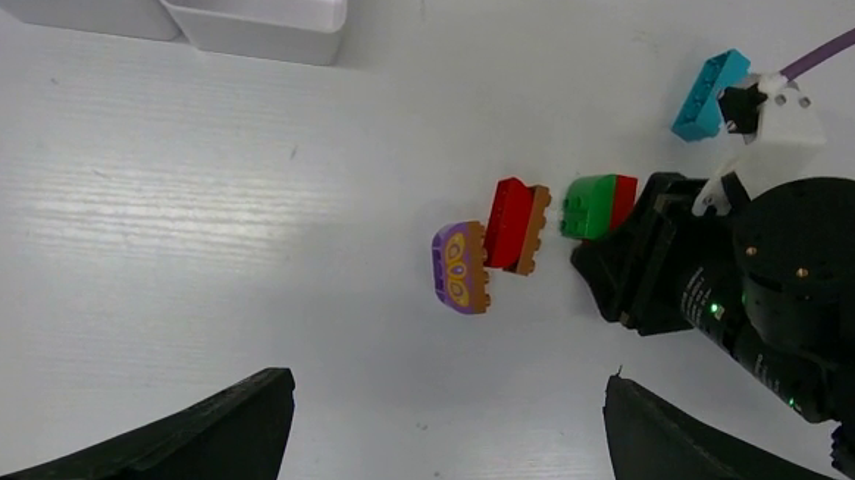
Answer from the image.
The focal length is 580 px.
### Scanning this image left to right, as in English, would you reach the green brick at (591,194) before or after the centre?
after

### To hide the green brick at (591,194), which half of the photo should you cover, the right or left?
right

